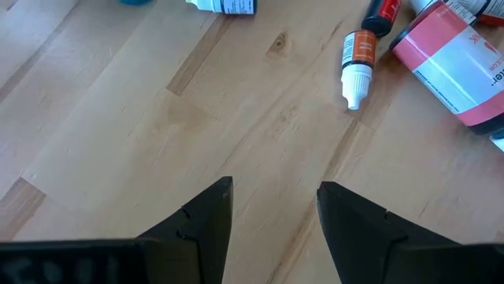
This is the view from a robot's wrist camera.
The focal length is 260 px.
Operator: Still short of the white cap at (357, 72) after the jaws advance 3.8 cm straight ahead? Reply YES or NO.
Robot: YES
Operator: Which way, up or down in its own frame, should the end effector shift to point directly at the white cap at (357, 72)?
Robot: You'd move up.
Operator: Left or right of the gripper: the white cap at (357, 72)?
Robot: Going by the photo, right.
